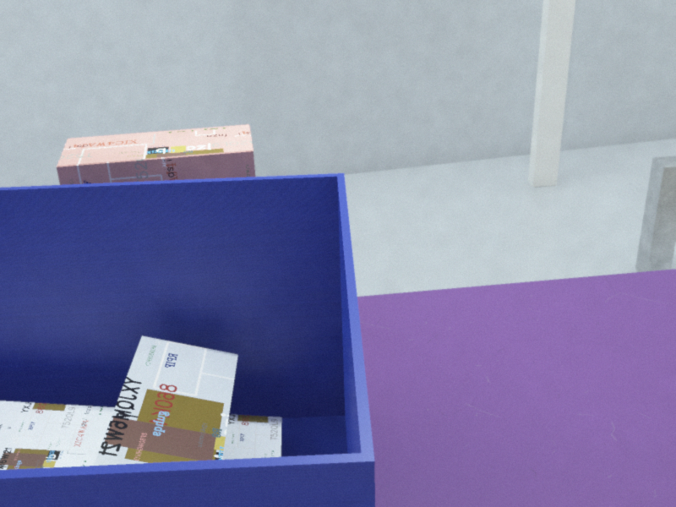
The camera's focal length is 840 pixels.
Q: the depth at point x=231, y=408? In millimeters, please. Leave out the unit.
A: 693
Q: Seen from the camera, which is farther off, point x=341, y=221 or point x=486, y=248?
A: point x=486, y=248
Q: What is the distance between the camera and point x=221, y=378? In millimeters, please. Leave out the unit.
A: 597
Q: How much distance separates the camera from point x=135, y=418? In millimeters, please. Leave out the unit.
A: 531
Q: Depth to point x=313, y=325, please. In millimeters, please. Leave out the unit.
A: 657
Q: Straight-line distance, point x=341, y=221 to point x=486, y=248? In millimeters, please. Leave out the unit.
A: 2416
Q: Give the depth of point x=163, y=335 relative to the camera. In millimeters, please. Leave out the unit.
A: 657
